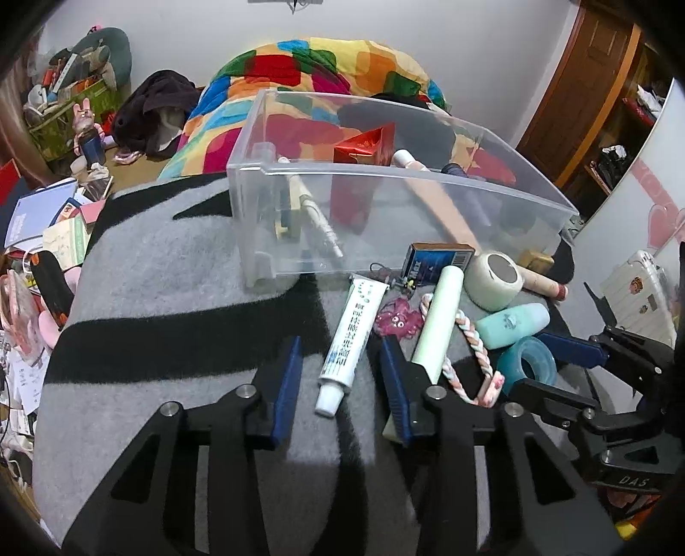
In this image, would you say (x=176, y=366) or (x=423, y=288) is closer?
(x=176, y=366)

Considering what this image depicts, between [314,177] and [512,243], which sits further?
[512,243]

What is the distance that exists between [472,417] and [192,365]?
0.396 feet

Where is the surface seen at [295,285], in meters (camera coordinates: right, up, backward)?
(-0.028, -0.005, -0.151)

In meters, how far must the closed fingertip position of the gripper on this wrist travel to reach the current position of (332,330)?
0.010

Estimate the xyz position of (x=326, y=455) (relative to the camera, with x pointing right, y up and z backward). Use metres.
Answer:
(-0.007, -0.078, -0.094)

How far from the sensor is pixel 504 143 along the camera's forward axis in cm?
22.2

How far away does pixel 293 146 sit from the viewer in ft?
0.770

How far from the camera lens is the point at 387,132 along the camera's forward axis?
8.51 inches

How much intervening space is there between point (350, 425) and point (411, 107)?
0.272 metres

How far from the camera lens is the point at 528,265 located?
18.2cm

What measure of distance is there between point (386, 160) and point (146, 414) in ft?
0.905

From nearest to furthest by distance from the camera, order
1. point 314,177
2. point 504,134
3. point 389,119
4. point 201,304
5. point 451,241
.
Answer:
point 314,177 < point 201,304 < point 451,241 < point 389,119 < point 504,134

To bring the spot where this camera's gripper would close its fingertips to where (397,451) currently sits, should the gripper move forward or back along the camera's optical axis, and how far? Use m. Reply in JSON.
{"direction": "back", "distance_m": 0.032}

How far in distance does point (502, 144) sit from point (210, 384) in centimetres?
33.2

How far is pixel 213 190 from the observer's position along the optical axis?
19.0 cm

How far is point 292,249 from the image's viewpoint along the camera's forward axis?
0.137m

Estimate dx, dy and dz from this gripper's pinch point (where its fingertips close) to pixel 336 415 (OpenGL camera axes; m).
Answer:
(-0.003, -0.028, 0.023)

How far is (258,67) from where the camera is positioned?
526mm

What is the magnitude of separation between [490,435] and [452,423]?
0.016m

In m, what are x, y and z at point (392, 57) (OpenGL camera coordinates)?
(0.165, 0.723, -0.633)

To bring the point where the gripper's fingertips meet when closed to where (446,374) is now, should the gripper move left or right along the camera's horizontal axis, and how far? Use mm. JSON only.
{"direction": "right", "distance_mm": 55}

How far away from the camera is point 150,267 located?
0.134m

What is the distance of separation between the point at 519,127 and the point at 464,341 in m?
2.629

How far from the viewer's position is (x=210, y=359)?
0.113 metres

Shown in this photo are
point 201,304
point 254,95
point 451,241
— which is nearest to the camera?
point 201,304

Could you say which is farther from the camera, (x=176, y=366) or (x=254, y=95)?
(x=254, y=95)
